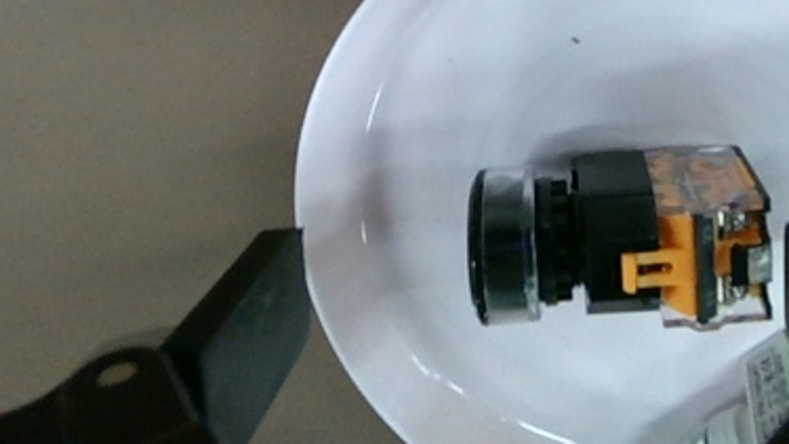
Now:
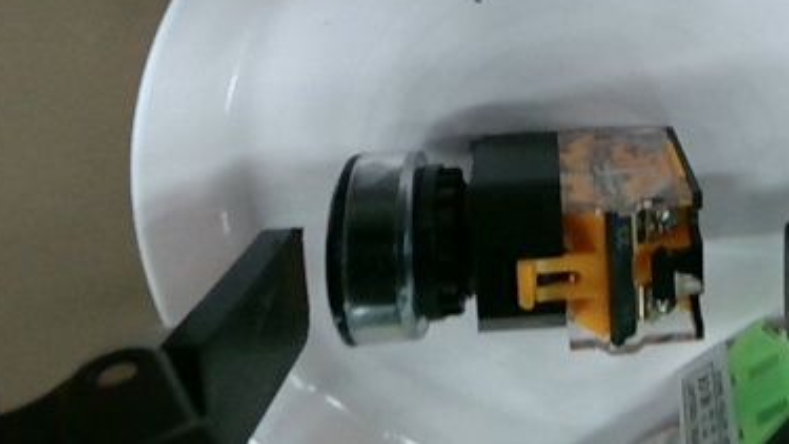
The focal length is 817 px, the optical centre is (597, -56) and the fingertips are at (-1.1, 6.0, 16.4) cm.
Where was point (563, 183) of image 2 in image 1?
[655, 191]
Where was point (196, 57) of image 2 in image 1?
[348, 89]
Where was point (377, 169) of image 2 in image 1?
[503, 181]
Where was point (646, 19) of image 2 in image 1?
[717, 56]
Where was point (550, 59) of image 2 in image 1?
[636, 89]
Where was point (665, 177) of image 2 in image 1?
[738, 187]
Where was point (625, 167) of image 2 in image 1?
[704, 178]
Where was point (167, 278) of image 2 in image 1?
[319, 274]
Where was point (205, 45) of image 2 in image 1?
[354, 79]
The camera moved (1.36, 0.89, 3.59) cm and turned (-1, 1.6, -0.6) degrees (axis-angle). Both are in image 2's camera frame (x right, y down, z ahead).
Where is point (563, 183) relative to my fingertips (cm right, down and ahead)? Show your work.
Same point in image 1: (655, 191)
Lens distortion: small
Corrected for the turn = (655, 191) rotated by (1, -1.6, 0.6) degrees = (629, 176)
Shift in x = 629 − 563 = 66 px
Pixels from centre = 629 − 597 = 32 px
Depth = (focal length × move right − pixels from centre × move ahead) ÷ shift = (817 × 1.36 − 32 × 3.59) ÷ 66 = (1111.12 − 114.88) ÷ 66 = 996.24 ÷ 66 = 15.1 cm
Right of the camera = (x − centre x) × depth ÷ focal length = (563 − 597) × 15.1 ÷ 817 = -0.6 cm
Down from the camera = (y − centre y) × depth ÷ focal length = (183 − (-56)) × 15.1 ÷ 817 = 4.4 cm
From the fingertips = (right, down, depth) − fingertips = (-0.6, 4.4, 15.1) − (-1.1, 6.0, 16.4) = (0.5, -1.6, -1.3) cm
Would closing now pinch that exact spot? maybe
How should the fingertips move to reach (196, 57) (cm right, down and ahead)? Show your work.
Same point in image 1: (348, 89)
Lens distortion: small
Corrected for the turn = (348, 89) rotated by (1, -1.6, 0.6) degrees = (322, 73)
Shift in x = 322 − 196 = 126 px
Pixels from centre = 322 − 597 = -275 px
Depth = (focal length × move right − pixels from centre × move ahead) ÷ shift = (817 × 1.36 − (-275) × 3.59) ÷ 126 = (1111.12 − (-987.25)) ÷ 126 = 2098.37 ÷ 126 = 16.7 cm
Right of the camera = (x − centre x) × depth ÷ focal length = (196 − 597) × 16.7 ÷ 817 = -8.2 cm
Down from the camera = (y − centre y) × depth ÷ focal length = (57 − (-56)) × 16.7 ÷ 817 = 2.3 cm
From the fingertips = (right, down, depth) − fingertips = (-8.2, 2.3, 16.7) − (-1.1, 6.0, 16.4) = (-7.1, -3.7, 0.3) cm
Would closing now pinch that exact spot? no
